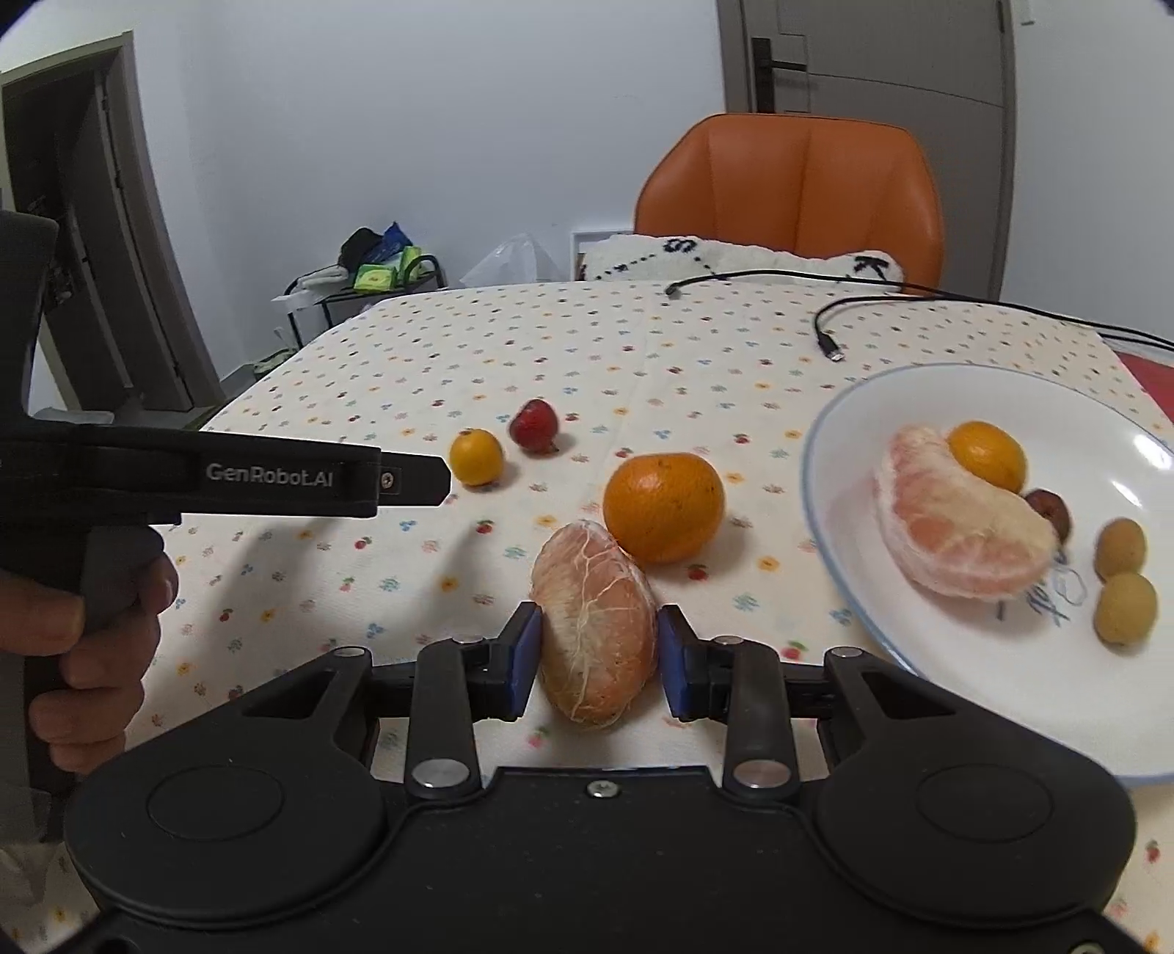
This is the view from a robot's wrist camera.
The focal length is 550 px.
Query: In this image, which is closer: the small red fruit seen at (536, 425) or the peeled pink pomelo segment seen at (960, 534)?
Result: peeled pink pomelo segment
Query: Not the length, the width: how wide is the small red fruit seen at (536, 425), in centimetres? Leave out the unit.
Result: 2
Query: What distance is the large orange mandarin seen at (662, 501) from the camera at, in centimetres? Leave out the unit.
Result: 18
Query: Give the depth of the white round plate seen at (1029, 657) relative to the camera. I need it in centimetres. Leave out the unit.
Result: 13
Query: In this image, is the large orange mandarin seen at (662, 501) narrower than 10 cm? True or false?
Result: True
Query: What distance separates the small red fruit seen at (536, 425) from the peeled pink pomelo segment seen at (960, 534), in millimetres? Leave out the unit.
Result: 182
